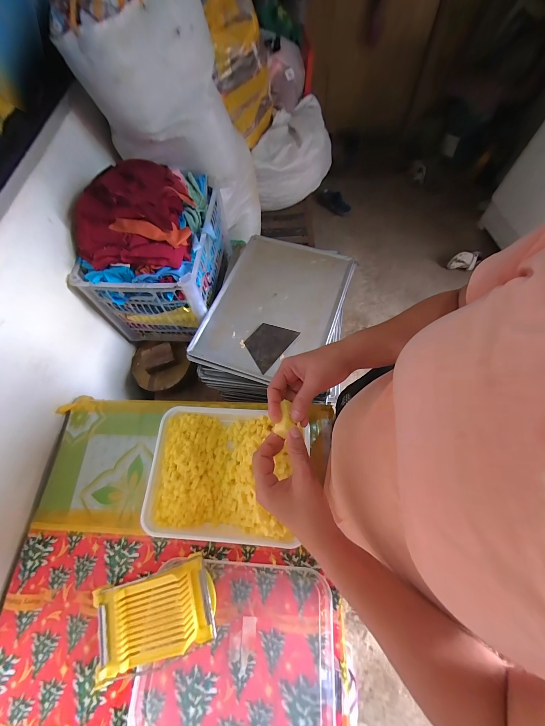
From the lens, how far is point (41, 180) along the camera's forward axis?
21.90 inches

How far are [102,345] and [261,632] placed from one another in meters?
0.74

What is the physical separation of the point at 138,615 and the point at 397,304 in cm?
170.7

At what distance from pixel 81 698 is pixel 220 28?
1.48 m

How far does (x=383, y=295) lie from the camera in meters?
1.64

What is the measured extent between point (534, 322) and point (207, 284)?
0.68 m

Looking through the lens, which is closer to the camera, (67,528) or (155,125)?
(67,528)

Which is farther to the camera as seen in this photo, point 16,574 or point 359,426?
point 16,574

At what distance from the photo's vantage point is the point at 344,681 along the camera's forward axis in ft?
1.38

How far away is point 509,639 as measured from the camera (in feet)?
0.54

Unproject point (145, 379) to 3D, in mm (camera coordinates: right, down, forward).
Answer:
(-401, 51, 847)

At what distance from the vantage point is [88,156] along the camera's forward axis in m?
0.68

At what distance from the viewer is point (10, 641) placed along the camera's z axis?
1.510 feet

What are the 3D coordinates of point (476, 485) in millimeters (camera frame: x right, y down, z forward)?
(136, 82, 180)

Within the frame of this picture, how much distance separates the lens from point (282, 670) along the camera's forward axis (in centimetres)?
42.7

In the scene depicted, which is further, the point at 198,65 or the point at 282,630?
the point at 198,65

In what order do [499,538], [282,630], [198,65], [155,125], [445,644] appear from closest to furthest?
[499,538] → [445,644] → [282,630] → [198,65] → [155,125]

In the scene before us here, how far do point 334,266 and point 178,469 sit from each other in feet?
2.18

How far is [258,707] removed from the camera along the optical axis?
41.4cm

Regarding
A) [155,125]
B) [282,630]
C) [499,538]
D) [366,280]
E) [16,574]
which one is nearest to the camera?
[499,538]

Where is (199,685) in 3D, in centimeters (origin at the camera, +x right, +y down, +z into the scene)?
(-11.6, 51.4, 42.8)

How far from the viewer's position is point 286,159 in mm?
1066

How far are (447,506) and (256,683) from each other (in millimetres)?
493
